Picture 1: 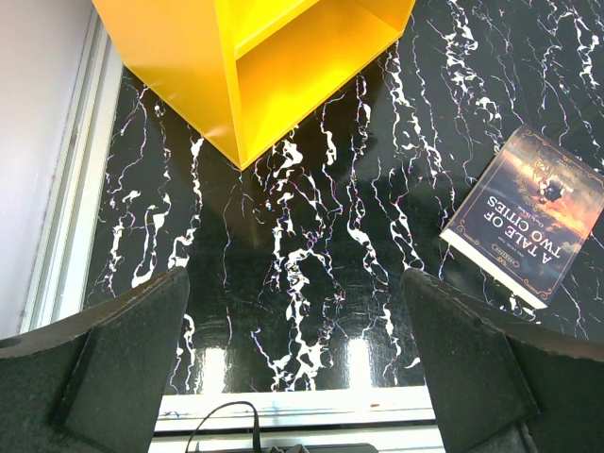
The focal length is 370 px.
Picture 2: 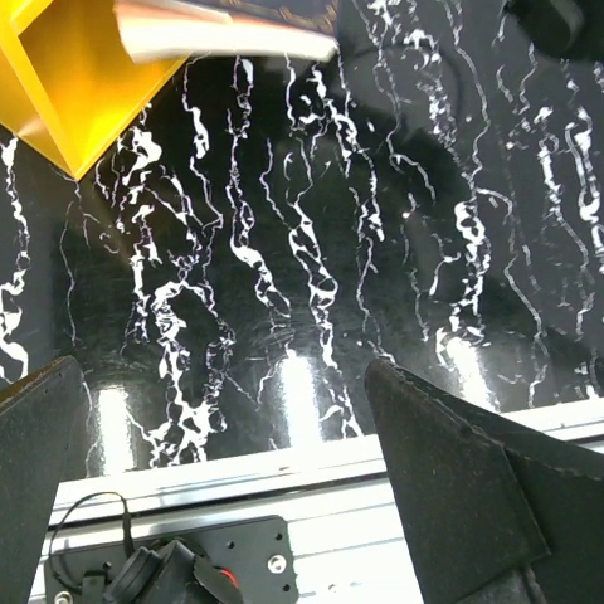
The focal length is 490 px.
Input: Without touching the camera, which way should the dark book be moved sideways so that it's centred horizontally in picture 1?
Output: Left
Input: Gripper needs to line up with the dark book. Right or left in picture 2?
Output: Left
